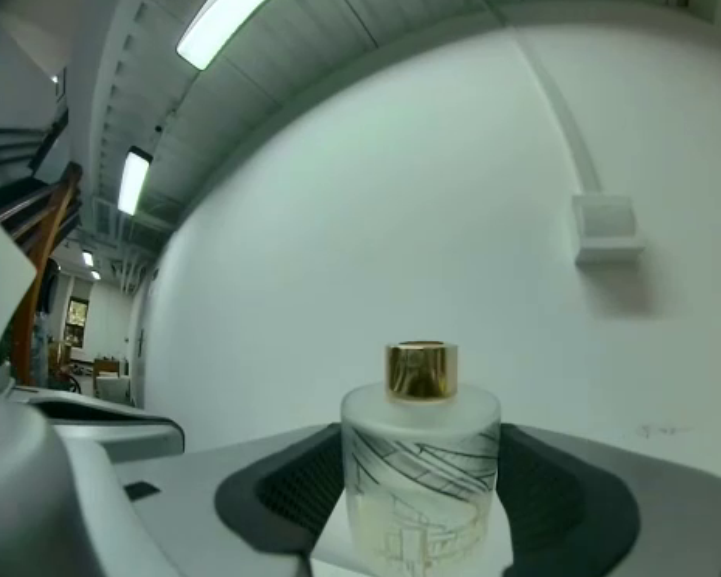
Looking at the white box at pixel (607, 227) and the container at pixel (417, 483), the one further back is the white box.
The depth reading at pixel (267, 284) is 0.634 meters.
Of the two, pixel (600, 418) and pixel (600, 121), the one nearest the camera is pixel (600, 418).
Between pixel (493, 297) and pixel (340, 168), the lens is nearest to pixel (493, 297).
